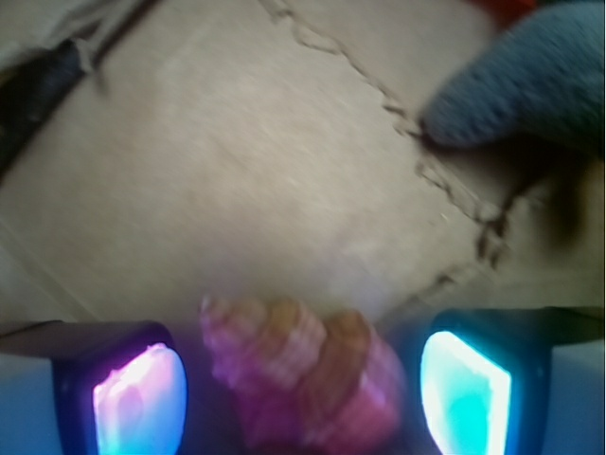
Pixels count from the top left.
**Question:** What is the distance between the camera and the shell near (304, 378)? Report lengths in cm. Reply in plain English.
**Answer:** In camera coordinates, the shell near (304, 378) has a depth of 6.8 centimetres.

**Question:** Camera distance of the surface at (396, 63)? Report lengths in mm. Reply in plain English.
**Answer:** Along the camera's viewing axis, the surface at (396, 63) is 79 millimetres out.

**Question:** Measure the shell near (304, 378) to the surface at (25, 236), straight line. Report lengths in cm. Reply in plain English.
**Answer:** The real-world distance between the shell near (304, 378) and the surface at (25, 236) is approximately 7.8 centimetres.

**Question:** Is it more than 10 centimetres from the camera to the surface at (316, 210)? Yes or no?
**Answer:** No.

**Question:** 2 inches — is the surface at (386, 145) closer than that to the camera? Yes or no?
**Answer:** No.

